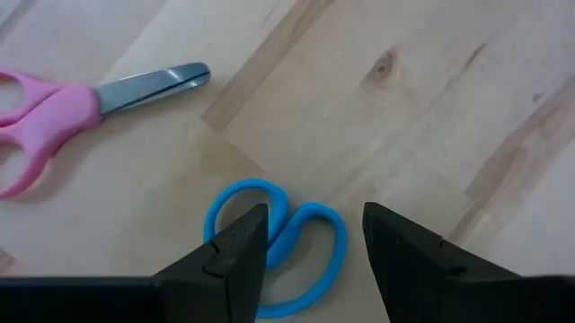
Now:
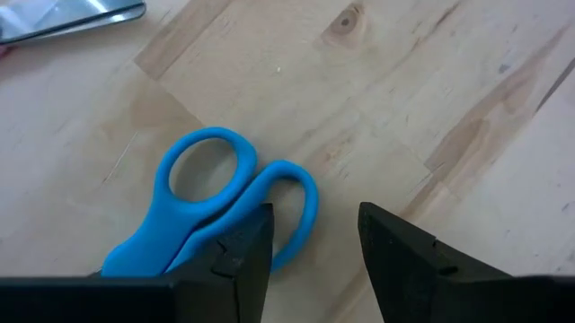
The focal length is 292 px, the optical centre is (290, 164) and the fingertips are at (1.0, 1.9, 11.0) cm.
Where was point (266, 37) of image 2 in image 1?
[311, 88]
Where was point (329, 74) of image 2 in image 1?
[369, 117]
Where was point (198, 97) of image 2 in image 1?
[255, 145]
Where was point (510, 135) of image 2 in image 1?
[549, 159]
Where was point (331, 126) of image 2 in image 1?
[374, 164]
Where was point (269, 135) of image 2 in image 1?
[316, 179]
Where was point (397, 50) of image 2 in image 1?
[432, 89]
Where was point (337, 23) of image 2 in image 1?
[374, 71]
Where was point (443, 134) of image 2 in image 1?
[481, 163]
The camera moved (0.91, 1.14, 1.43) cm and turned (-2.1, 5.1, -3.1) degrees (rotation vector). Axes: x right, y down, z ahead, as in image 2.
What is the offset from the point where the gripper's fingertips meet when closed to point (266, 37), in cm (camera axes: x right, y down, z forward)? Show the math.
Same point in image 1: (311, 88)
Lens distortion: small
Without the rotation = (311, 88) rotated by (2.1, -5.1, 3.1) degrees = (289, 77)
Parallax in y = 77 - 37 = 40 px
Pixels from centre = 77 - 164 = -87 px
Depth = (focal length · move down - pixels from centre · move ahead) / parallax = (292 · 1.14 - (-87) · 1.43) / 40 = (332.88 - (-124.41)) / 40 = 457.29 / 40 = 11.4 cm
Right of the camera = (x - centre x) · depth / focal length = (266 - 290) · 11.4 / 292 = -0.9 cm
Down from the camera = (y - centre y) · depth / focal length = (37 - 164) · 11.4 / 292 = -5.0 cm
Offset = (right, down, depth) - fingertips = (-0.9, -5.0, 11.4) - (1.0, 1.9, 11.0) = (-1.9, -6.9, 0.4) cm
Between the fingers? no
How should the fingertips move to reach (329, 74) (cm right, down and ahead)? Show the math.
Same point in image 1: (369, 117)
Lens distortion: small
Without the rotation = (369, 117) rotated by (2.1, -5.1, 3.1) degrees = (345, 111)
Parallax in y = 111 - 74 = 37 px
Pixels from centre = 111 - 164 = -53 px
Depth = (focal length · move down - pixels from centre · move ahead) / parallax = (292 · 1.14 - (-53) · 1.43) / 37 = (332.88 - (-75.79)) / 37 = 408.67 / 37 = 11.0 cm
Right of the camera = (x - centre x) · depth / focal length = (329 - 290) · 11.0 / 292 = 1.5 cm
Down from the camera = (y - centre y) · depth / focal length = (74 - 164) · 11.0 / 292 = -3.4 cm
Offset = (right, down, depth) - fingertips = (1.5, -3.4, 11.0) - (1.0, 1.9, 11.0) = (0.5, -5.3, 0.0) cm
Between the fingers? no
